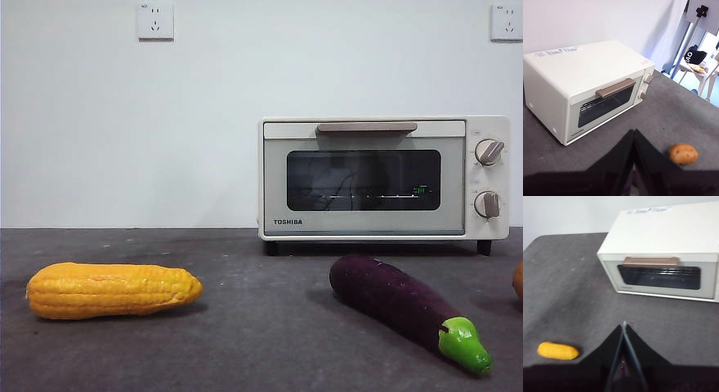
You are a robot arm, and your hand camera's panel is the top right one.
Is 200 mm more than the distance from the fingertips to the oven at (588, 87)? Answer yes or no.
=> no
